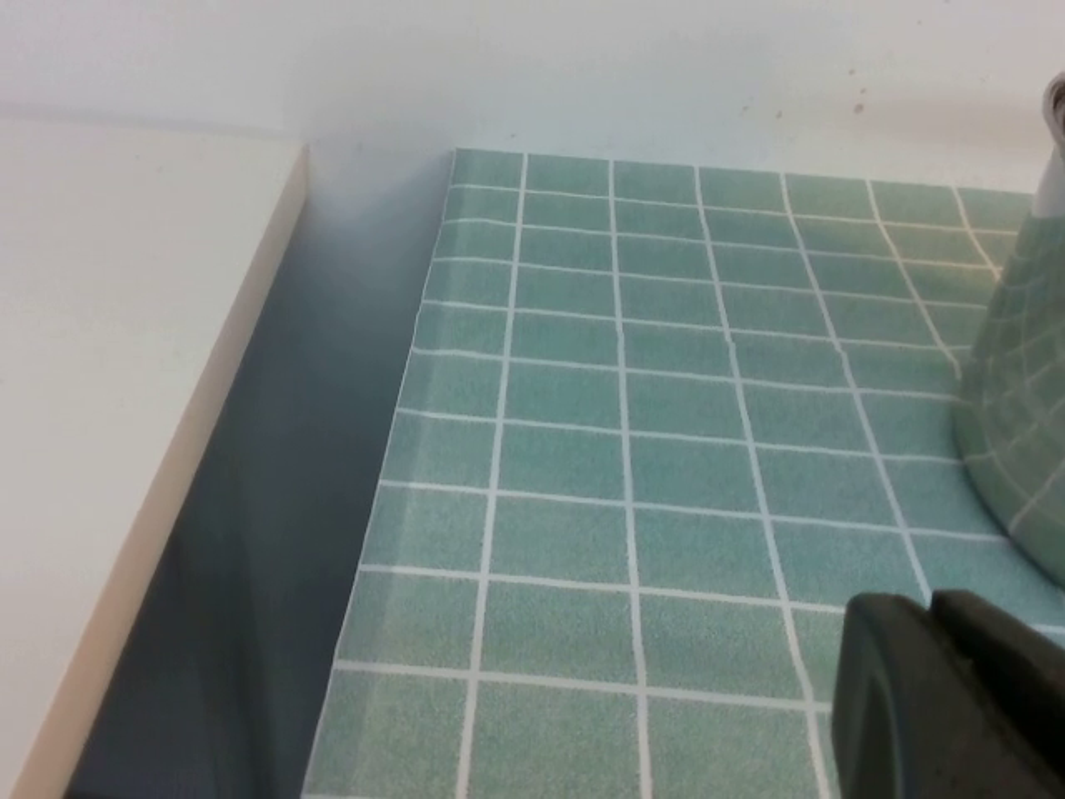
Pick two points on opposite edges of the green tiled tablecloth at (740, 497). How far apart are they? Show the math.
Physical span ≈ 22.8 cm
Opposite edges: (382, 472), (986, 515)
Span in pixels = sqrt((986 - 382)^2 + (515 - 472)^2) = 606 px
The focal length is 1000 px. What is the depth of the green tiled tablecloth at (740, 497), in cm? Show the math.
Distance from the camera = focal length * physical span / span in pixels = 1000 * 22.8 / 606 = 37.6 cm
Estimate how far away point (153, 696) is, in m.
0.807
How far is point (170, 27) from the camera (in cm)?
55.0
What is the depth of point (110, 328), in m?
0.445
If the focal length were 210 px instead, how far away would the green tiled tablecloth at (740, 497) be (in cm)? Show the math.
Distance from the camera = focal length * physical span / span in pixels = 210 * 22.8 / 606 = 7.9 cm
